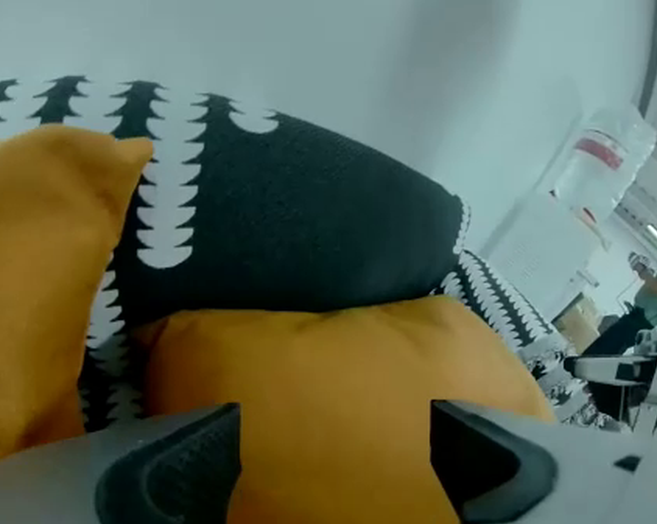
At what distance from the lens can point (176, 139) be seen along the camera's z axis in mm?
162

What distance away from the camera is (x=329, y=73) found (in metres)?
0.236

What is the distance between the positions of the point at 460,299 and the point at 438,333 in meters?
0.258

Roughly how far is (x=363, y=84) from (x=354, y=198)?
149 mm

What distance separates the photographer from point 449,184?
1.545 feet

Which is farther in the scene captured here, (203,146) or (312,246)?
(312,246)

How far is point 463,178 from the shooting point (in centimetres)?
48.1

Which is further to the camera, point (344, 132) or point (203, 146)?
point (344, 132)

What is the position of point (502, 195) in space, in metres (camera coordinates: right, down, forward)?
(0.547, -0.226, 0.634)

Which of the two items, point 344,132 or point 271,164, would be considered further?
point 344,132

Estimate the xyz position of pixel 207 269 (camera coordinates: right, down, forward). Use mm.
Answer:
(-115, 6, 213)

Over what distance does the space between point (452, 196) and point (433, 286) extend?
0.640 feet

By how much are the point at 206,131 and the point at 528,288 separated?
3.312 feet

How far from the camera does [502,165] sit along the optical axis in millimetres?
528

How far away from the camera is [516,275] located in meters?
0.736

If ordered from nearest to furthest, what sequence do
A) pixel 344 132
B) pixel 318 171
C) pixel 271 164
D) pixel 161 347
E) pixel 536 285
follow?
pixel 161 347
pixel 271 164
pixel 318 171
pixel 344 132
pixel 536 285

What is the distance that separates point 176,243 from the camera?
0.189 m

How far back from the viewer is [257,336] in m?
0.197

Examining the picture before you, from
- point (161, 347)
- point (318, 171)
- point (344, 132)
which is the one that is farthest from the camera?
point (344, 132)

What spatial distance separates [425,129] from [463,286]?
1.090ft

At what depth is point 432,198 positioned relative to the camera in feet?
1.264

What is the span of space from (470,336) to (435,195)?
0.826ft

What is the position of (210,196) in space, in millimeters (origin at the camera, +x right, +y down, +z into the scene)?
(-102, -58, 192)
